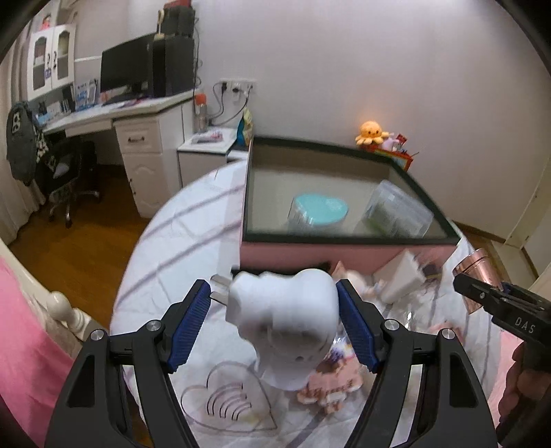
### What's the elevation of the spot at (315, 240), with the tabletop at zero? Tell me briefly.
The spot at (315, 240) is 4.9 cm above the tabletop.

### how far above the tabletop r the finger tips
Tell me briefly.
The fingertips are 6.0 cm off the tabletop.

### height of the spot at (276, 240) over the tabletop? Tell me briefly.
The spot at (276, 240) is 4.8 cm above the tabletop.

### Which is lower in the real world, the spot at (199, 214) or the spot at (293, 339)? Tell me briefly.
Of the spot at (199, 214) and the spot at (293, 339), the spot at (199, 214) is lower.

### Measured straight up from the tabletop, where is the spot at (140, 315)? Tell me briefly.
Measured up from the tabletop, the spot at (140, 315) is at 0.0 cm.

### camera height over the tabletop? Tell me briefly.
The lens's height over the tabletop is 17.3 cm.

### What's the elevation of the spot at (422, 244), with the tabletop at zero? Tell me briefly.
Relative to the tabletop, the height of the spot at (422, 244) is 4.9 cm.

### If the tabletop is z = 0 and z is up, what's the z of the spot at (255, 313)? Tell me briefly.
Relative to the tabletop, the height of the spot at (255, 313) is 8.8 cm.

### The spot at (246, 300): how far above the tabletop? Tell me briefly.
Measured up from the tabletop, the spot at (246, 300) is at 9.1 cm.

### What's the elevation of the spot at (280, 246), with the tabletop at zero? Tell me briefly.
Measured up from the tabletop, the spot at (280, 246) is at 4.2 cm.

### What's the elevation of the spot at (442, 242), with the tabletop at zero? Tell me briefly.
Measured up from the tabletop, the spot at (442, 242) is at 5.3 cm.

